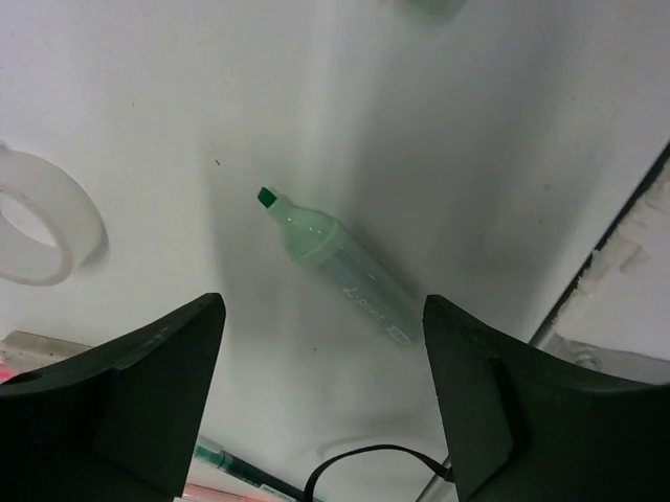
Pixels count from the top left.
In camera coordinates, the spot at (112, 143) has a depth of 5in.
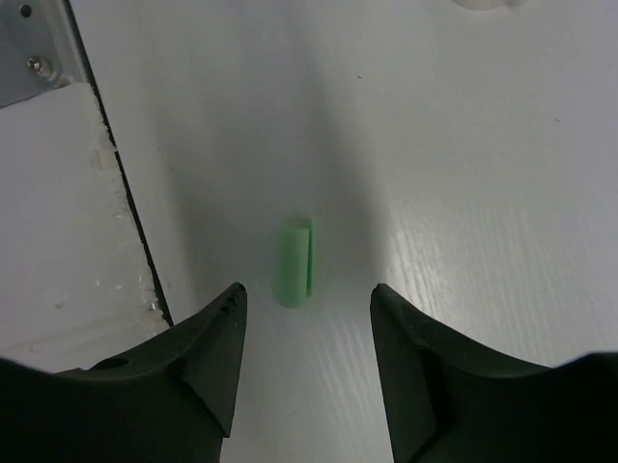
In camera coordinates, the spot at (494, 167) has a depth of 7in.
